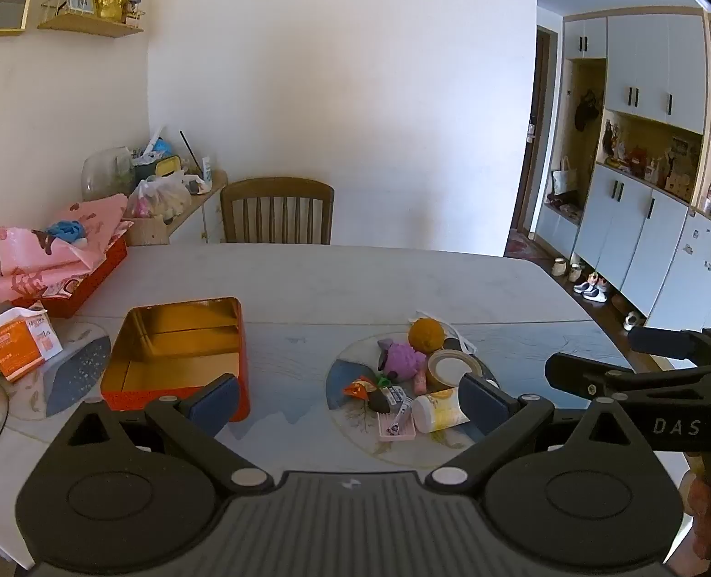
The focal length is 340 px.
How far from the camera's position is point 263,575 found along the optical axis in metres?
0.034

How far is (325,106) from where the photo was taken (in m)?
1.206

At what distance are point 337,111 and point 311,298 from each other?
0.936m

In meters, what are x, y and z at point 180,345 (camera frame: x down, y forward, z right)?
(0.089, 0.481, -0.275)

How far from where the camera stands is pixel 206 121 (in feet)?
3.878

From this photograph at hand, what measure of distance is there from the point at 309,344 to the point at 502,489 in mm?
473

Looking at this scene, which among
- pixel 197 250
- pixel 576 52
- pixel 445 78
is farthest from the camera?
pixel 576 52

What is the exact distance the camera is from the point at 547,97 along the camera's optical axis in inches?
99.51

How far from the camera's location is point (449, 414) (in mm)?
357

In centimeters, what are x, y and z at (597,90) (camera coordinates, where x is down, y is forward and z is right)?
(-184.0, 215.1, 225.1)

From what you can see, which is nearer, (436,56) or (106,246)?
(106,246)

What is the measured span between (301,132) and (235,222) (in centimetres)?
46.0

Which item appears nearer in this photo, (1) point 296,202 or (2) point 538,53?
(1) point 296,202

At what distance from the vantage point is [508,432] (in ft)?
0.242

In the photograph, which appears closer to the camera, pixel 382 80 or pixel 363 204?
pixel 382 80

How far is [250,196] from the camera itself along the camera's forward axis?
1288mm

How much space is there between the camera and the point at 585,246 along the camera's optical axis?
2.348m

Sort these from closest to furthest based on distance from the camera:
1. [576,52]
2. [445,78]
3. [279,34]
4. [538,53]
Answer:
[279,34] < [445,78] < [576,52] < [538,53]

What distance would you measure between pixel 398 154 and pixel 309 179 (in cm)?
38.2

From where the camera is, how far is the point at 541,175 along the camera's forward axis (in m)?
2.847

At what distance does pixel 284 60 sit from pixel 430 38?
585 mm

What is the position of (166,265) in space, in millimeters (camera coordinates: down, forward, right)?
(-55, 696, -432)

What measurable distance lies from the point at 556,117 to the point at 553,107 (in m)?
0.099
